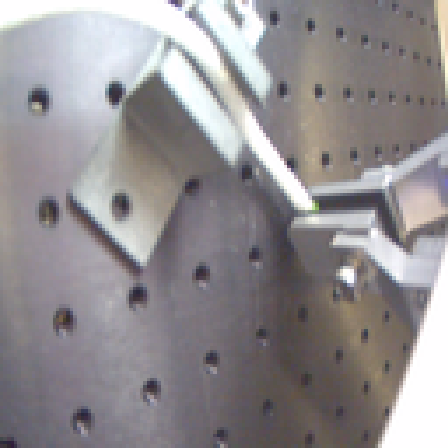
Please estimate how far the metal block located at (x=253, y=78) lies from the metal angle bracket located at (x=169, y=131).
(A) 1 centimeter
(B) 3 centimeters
B
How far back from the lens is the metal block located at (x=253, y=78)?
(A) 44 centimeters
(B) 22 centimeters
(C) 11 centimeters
C
